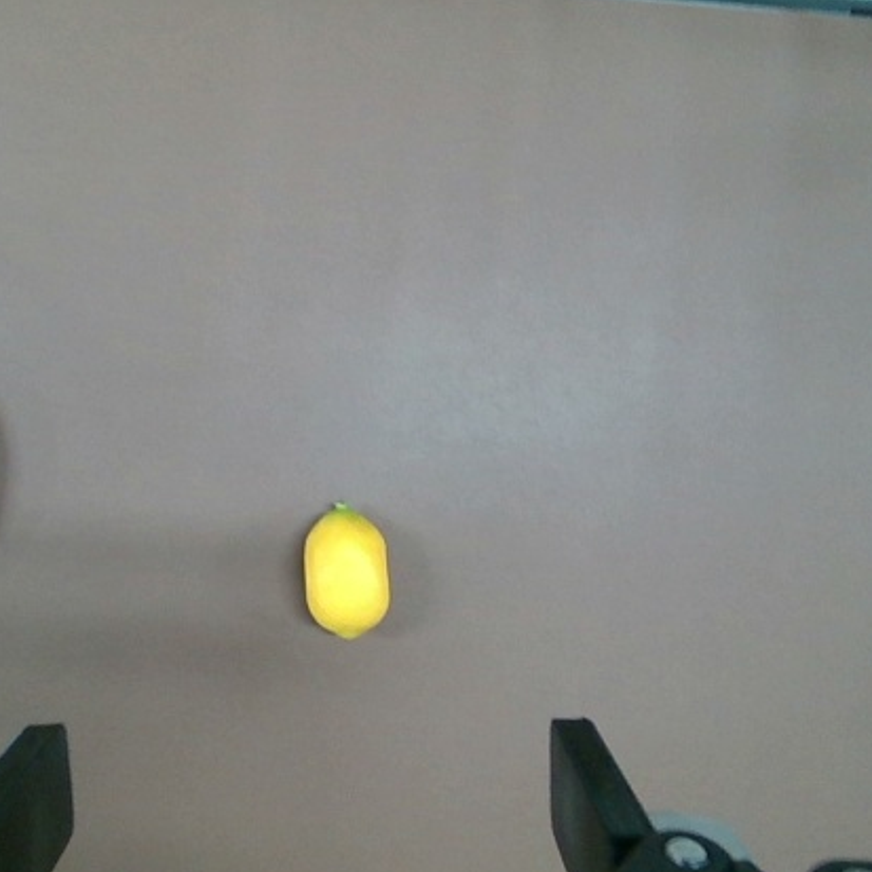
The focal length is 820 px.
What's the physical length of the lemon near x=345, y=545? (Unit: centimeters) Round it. 9
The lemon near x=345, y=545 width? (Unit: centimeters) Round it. 6
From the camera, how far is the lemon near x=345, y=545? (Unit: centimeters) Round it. 55
